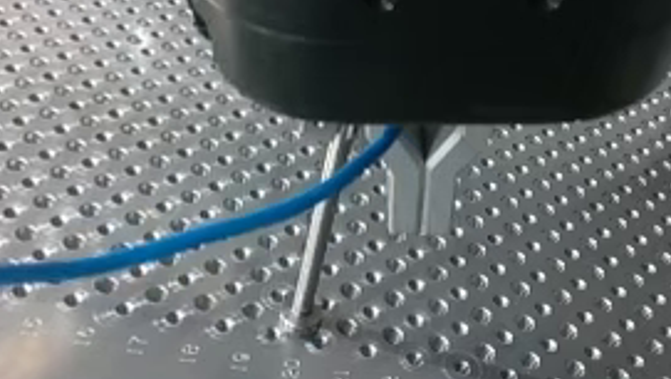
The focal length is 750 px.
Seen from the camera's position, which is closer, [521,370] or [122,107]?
[521,370]

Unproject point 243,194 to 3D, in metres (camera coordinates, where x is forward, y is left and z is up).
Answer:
(0.365, 0.044, -0.002)

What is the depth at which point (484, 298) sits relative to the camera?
13.46 inches

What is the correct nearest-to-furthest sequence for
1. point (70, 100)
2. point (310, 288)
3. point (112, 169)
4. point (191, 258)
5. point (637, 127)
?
point (310, 288), point (191, 258), point (112, 169), point (70, 100), point (637, 127)

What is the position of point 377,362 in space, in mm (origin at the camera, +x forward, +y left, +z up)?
(307, -17, -71)

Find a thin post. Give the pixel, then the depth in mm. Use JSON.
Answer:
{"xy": [315, 253], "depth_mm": 286}

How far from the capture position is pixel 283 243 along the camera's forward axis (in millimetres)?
346

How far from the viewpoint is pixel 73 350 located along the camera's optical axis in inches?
11.36

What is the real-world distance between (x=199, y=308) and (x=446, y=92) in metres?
0.25

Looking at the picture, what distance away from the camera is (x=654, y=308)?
35.6 centimetres

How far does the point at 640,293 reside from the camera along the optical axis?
36.2 cm

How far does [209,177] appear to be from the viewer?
370mm

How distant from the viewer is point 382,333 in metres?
0.32

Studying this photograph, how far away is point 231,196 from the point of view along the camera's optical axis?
36.3 cm

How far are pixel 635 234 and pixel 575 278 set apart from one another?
56 mm

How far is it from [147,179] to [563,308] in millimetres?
205

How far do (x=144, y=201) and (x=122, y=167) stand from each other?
2.6 centimetres

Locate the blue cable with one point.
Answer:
(137, 256)

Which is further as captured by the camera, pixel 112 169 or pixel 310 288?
pixel 112 169
